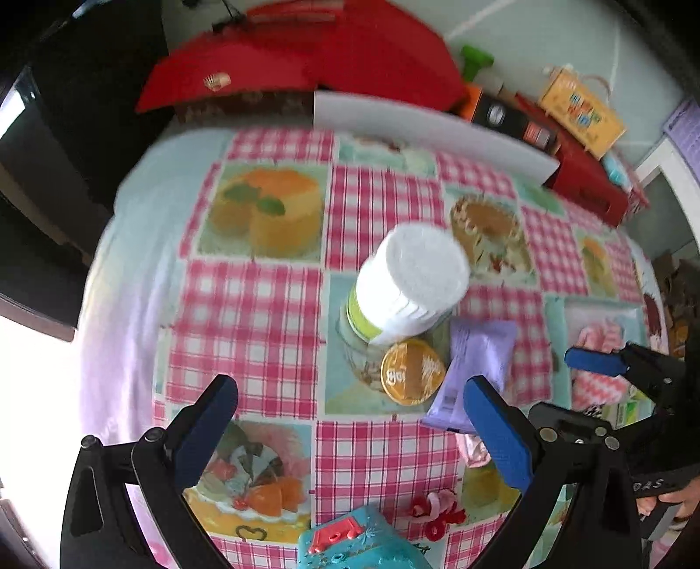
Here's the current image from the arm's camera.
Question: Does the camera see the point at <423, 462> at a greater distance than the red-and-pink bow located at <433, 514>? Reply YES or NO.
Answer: YES

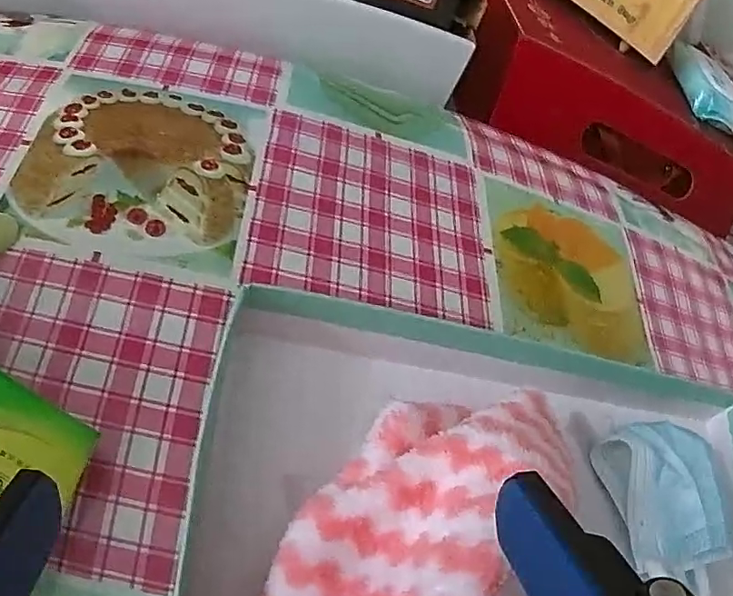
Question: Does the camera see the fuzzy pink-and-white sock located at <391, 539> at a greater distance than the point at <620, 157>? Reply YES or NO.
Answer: NO

